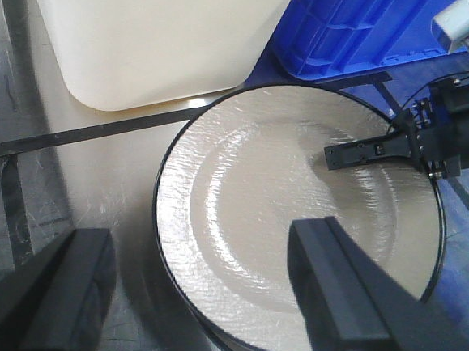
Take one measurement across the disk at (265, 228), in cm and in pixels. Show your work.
Actual size ≈ 21.1 cm
Edges: (174, 277), (390, 162)
Size in pixels = √((390 - 174)² + (277 - 162)²) = 245 px
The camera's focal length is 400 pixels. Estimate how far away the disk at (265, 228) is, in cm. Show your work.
Depth = focal length × actual size / size in pixels = 400 × 21.1 / 245 = 34.4 cm
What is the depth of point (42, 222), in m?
0.361
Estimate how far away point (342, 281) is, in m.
0.085
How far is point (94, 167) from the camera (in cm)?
40.4
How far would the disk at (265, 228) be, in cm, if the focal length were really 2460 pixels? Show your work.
Depth = focal length × actual size / size in pixels = 2460 × 21.1 / 245 = 211.9 cm
